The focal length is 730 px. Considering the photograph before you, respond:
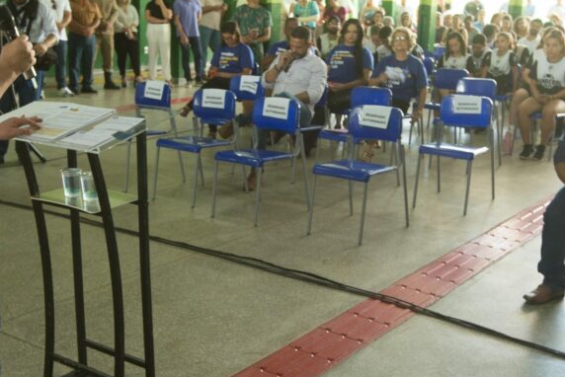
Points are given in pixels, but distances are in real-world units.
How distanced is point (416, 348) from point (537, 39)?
7.43 meters

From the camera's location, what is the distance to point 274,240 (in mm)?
4862

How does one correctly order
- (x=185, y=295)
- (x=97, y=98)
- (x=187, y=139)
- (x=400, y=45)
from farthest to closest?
(x=97, y=98), (x=400, y=45), (x=187, y=139), (x=185, y=295)

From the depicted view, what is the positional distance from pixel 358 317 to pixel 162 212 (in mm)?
2220

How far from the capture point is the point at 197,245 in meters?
4.71

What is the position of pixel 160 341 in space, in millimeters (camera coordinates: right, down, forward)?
(-565, 709, 3381)

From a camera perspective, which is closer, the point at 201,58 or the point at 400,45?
the point at 400,45

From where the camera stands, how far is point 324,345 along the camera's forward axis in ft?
11.1

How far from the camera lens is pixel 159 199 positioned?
5.81 meters

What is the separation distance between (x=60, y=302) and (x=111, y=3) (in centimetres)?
874

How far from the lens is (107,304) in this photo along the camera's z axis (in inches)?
148

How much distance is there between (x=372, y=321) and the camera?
3.66 metres

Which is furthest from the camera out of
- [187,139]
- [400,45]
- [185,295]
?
[400,45]

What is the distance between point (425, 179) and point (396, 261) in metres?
2.35

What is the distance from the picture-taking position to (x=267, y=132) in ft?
22.5

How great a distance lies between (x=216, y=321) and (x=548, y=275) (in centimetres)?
184

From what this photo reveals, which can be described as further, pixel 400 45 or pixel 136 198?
pixel 400 45

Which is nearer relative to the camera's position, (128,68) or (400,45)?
(400,45)

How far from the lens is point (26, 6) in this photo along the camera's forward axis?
6549 mm

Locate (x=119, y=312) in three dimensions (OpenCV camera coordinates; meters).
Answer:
(-0.58, 0.44, 2.57)

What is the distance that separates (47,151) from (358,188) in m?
3.28

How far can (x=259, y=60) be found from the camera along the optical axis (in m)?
10.2

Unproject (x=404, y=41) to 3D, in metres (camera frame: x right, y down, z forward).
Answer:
(1.21, -1.45, 7.19)
